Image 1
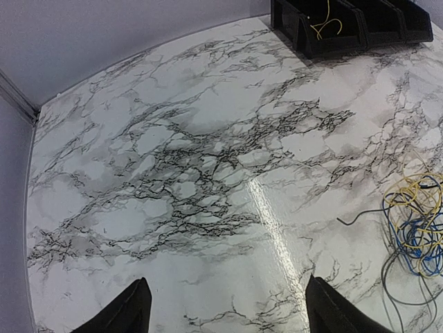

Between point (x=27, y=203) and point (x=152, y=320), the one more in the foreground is point (x=152, y=320).
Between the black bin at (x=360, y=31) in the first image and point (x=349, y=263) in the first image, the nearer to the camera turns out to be point (x=349, y=263) in the first image.
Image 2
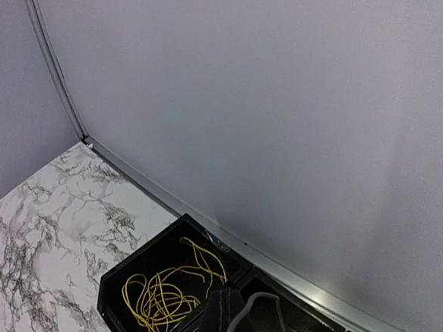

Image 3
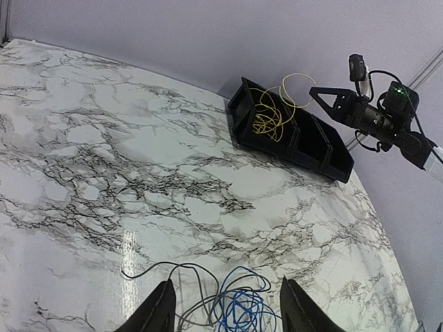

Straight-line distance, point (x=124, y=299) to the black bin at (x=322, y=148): 52.4 centimetres.
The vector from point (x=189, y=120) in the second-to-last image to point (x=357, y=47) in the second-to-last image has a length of 20.9 centimetres.
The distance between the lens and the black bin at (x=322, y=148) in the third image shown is 54.9 centimetres.
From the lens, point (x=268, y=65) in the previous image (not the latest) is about 18.7 centimetres away.
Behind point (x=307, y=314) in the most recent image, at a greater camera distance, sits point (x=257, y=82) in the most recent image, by 53.0 centimetres.
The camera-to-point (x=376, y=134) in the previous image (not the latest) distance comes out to 15.5 centimetres.
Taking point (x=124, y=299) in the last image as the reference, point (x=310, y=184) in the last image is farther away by 33.0 centimetres.
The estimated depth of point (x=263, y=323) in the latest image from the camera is 26.0 centimetres.
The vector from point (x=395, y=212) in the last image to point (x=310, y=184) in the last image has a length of 41.7 centimetres.
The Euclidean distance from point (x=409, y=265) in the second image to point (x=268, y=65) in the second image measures 21.7 centimetres.
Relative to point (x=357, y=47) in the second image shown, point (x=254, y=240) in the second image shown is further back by 23.1 centimetres.
